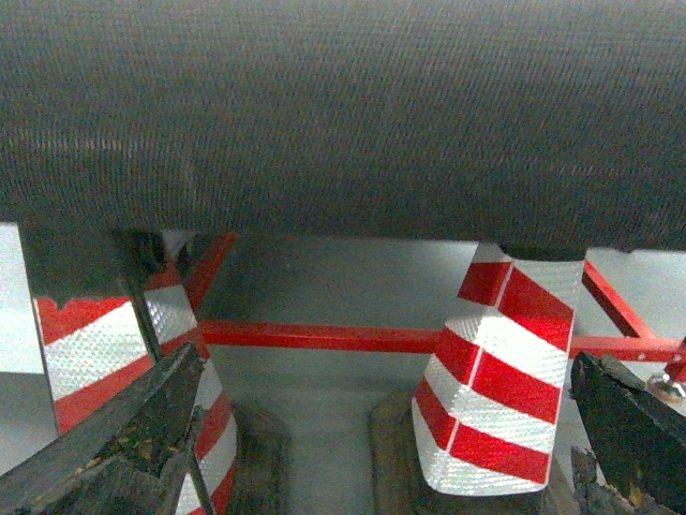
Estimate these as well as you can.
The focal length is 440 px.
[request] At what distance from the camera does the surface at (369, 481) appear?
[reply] The depth is 80.7 centimeters.
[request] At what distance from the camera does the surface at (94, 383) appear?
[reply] The depth is 48.3 centimeters.
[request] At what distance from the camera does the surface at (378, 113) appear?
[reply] The depth is 10.9 centimeters.
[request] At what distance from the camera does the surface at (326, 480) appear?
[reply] The depth is 80.4 centimeters.
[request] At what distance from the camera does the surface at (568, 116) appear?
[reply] The depth is 11.2 centimeters.
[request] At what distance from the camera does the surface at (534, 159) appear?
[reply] The depth is 11.8 centimeters.
